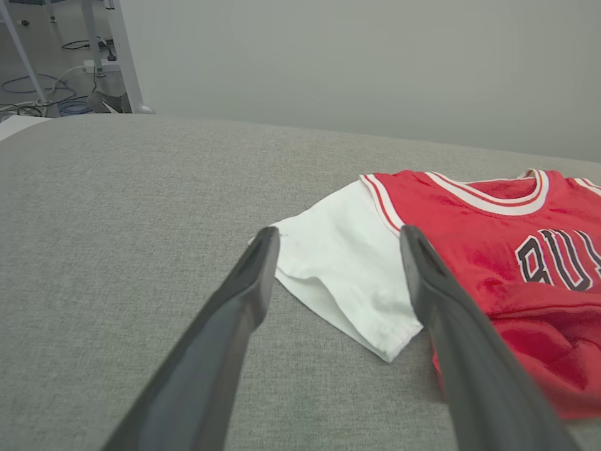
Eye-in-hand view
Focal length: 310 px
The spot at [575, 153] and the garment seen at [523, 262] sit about 0.641 m from each other.
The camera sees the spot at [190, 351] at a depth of 0.066 m.
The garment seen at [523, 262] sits 0.221 m from the camera.
